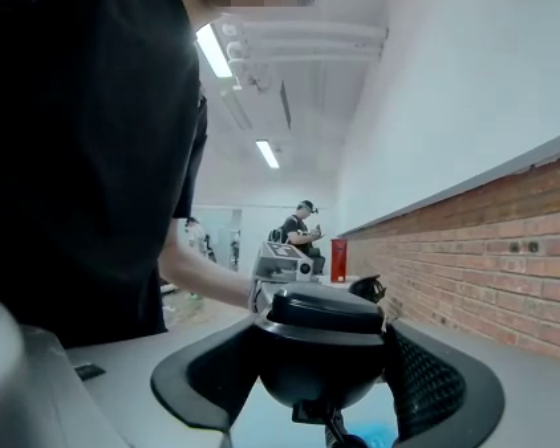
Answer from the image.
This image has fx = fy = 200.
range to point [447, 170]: 0.5 m
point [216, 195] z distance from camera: 5.0 m
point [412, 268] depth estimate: 1.1 m
